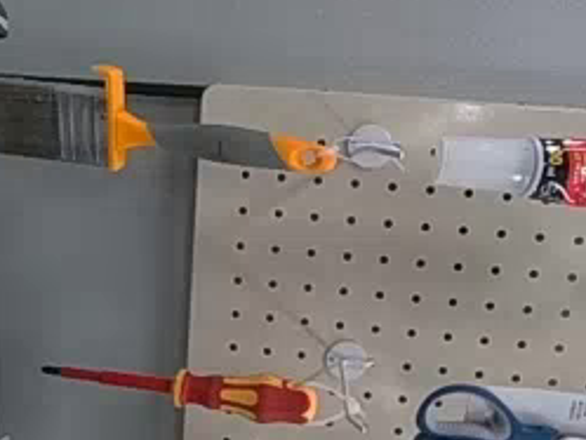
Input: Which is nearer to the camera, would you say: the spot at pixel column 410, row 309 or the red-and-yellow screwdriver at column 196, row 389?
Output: red-and-yellow screwdriver at column 196, row 389
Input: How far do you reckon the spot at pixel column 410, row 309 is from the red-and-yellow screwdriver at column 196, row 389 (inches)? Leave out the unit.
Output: 7.1
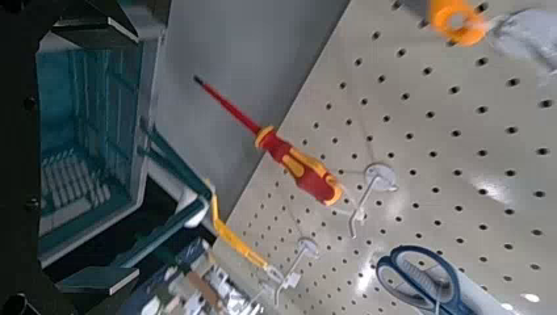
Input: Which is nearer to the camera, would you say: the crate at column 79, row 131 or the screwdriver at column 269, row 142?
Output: screwdriver
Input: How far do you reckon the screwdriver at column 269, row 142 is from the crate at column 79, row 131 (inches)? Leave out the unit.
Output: 13.3
